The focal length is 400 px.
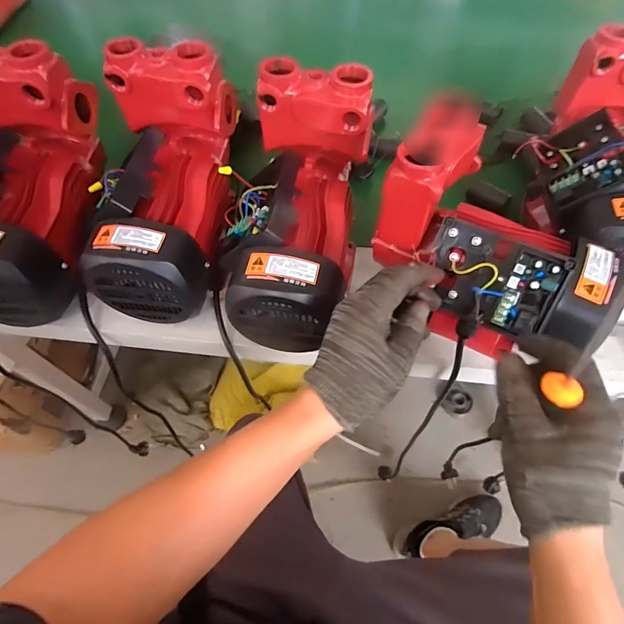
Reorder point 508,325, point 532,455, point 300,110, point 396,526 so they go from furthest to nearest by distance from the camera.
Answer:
point 396,526, point 300,110, point 508,325, point 532,455

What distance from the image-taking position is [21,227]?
43.5 centimetres

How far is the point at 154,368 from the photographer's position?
116.1 centimetres

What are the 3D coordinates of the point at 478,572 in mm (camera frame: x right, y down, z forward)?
(216, 337, 506)

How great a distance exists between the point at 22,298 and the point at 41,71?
0.23m

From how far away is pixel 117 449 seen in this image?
1.26 m

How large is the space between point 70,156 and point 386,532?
1.01m

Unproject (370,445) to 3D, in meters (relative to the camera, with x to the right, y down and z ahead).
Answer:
(0.168, 0.380, 1.137)

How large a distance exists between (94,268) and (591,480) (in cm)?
45.6

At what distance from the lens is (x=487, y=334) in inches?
17.44

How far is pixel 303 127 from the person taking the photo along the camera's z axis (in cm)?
42.8

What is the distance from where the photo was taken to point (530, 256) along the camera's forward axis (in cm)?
36.6

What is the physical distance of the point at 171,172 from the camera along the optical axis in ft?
1.51

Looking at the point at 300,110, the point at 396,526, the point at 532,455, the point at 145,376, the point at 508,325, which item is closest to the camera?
the point at 532,455

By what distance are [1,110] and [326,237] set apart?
1.208 ft

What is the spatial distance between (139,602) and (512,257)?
41.6 cm

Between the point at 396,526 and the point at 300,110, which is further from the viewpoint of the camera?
the point at 396,526

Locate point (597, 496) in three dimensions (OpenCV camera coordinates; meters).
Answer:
(0.187, 0.120, 0.252)

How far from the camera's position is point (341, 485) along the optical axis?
1.09m

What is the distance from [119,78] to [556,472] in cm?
53.9

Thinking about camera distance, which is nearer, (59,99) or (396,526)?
(59,99)

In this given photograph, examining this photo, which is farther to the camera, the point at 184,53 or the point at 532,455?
the point at 184,53

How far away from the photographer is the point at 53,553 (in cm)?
28.7
